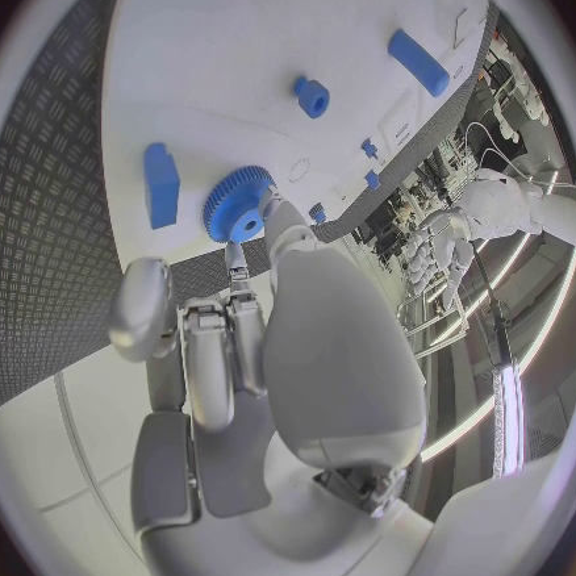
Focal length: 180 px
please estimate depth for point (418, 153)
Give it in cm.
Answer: 36.7cm
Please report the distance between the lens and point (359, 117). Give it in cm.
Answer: 12.8cm
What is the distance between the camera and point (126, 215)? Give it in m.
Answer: 0.071m
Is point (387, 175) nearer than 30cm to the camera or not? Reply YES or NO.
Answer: NO
